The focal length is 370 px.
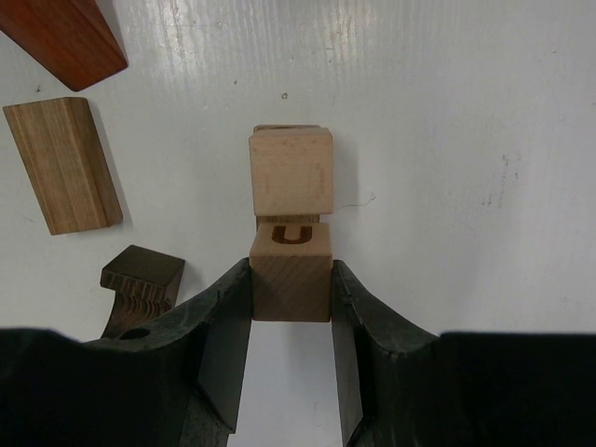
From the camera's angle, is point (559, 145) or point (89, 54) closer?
point (89, 54)

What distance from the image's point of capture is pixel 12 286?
0.644 ft

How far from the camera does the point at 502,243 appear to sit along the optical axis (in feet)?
0.624

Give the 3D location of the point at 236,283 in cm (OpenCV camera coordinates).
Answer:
(-2.1, 1.9, 11.3)

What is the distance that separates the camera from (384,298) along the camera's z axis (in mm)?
200

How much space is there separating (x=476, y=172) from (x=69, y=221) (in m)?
0.196

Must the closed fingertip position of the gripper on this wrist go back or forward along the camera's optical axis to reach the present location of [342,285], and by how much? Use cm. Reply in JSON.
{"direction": "back", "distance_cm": 3.7}

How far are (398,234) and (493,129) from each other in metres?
0.067

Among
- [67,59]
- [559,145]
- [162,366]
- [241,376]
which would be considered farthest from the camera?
[559,145]

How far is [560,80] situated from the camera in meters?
0.165

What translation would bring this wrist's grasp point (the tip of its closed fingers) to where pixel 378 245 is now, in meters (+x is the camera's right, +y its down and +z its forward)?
(0.043, -0.006, 0.041)

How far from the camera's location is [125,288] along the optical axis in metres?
0.164

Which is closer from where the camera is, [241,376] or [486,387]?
[486,387]

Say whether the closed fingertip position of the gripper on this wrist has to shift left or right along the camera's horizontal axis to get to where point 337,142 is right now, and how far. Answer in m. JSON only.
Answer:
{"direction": "right", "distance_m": 0.020}

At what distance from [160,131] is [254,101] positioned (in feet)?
0.153

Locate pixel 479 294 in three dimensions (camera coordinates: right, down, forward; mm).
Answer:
(95, 40, 200)

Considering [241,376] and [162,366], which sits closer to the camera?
[162,366]

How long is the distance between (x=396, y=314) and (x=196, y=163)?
125 millimetres

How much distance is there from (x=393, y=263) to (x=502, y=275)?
6.0cm

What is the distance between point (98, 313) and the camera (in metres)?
0.202

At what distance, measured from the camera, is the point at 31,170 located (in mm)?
162

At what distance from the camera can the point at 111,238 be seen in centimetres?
18.8

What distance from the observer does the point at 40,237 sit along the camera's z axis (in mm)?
187

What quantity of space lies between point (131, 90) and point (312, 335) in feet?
0.509

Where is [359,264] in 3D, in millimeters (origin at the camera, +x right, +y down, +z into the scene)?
(29, 22, 193)

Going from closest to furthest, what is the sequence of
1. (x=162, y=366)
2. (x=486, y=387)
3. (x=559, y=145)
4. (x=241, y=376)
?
1. (x=486, y=387)
2. (x=162, y=366)
3. (x=241, y=376)
4. (x=559, y=145)

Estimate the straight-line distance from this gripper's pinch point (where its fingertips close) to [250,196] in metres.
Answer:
0.049
